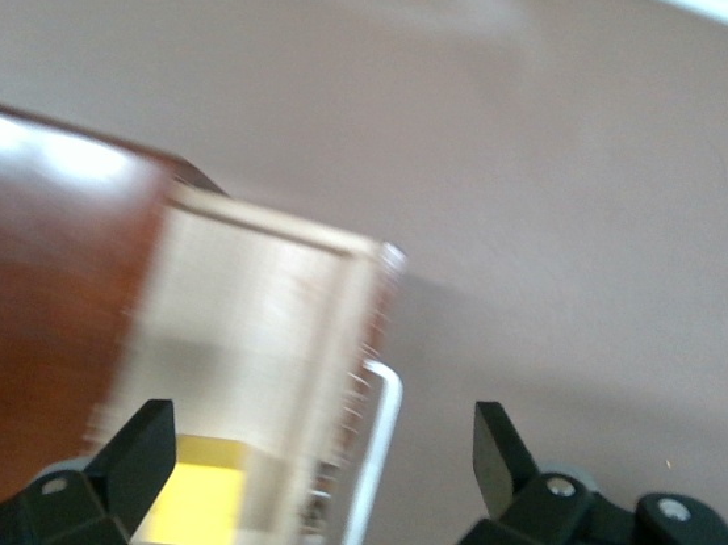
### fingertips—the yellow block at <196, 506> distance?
20.2cm

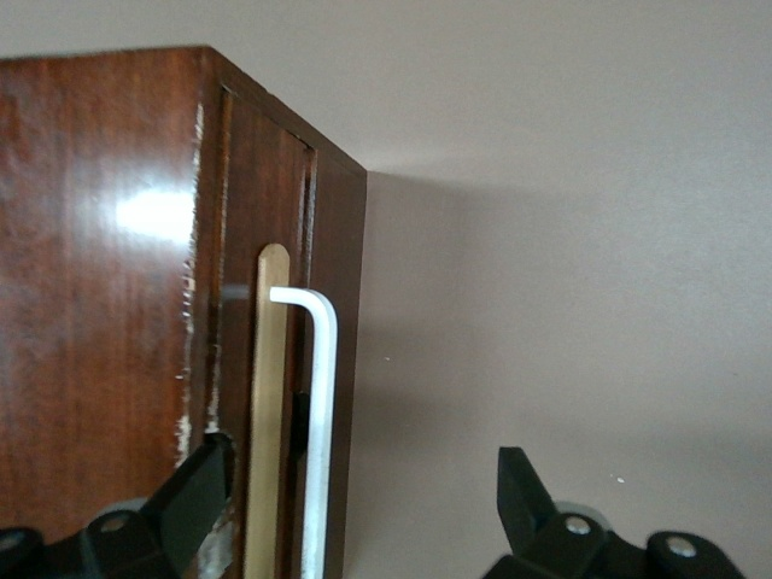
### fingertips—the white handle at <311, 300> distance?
8.4cm

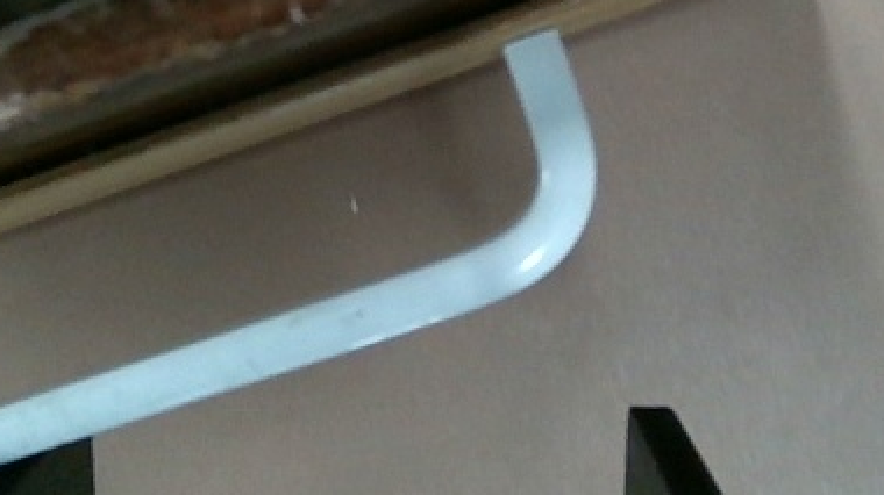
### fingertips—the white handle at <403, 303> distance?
7.1cm

